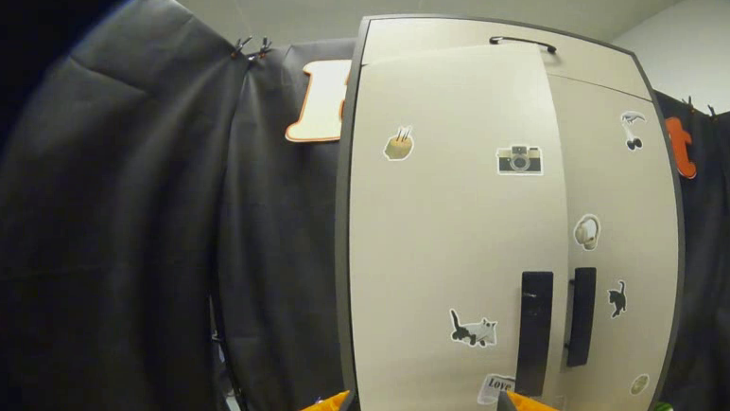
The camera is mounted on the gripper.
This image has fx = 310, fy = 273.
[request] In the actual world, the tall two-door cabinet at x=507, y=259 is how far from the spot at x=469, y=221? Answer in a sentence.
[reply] The 3D distance between the tall two-door cabinet at x=507, y=259 and the spot at x=469, y=221 comes to 2.6 inches.
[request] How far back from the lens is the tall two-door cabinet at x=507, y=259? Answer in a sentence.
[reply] The distance from the camera to the tall two-door cabinet at x=507, y=259 is 12.1 inches.
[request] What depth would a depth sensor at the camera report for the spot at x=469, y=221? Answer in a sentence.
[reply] The camera depth at the spot at x=469, y=221 is 13.1 inches.
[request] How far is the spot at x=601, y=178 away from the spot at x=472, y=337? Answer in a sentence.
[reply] The 3D distance between the spot at x=601, y=178 and the spot at x=472, y=337 comes to 11.7 inches.
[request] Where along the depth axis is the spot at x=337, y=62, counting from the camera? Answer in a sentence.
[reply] The spot at x=337, y=62 sits 31.6 inches from the camera.
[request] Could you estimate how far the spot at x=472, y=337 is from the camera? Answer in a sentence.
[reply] The spot at x=472, y=337 sits 11.9 inches from the camera.
